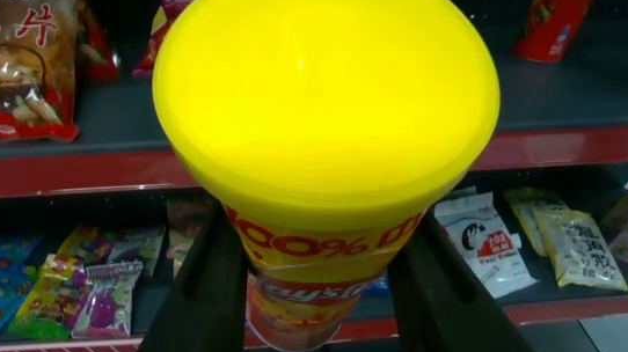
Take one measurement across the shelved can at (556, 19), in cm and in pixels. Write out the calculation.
Physical size: about 6.9 cm
Endpoints: (530, 6), (577, 31)
Size in pixels = sqrt((577 - 530)^2 + (31 - 6)^2) = 53 px
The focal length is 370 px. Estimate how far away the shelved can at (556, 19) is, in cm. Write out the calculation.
Distance = focal length * physical size / size in pixels = 370 * 6.9 / 53 = 48.2 cm
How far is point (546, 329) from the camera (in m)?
1.114
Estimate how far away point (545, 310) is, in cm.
72.7
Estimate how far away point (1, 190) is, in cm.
39.3
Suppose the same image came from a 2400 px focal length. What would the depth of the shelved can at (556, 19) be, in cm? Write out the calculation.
Distance = focal length * physical size / size in pixels = 2400 * 6.9 / 53 = 312.5 cm
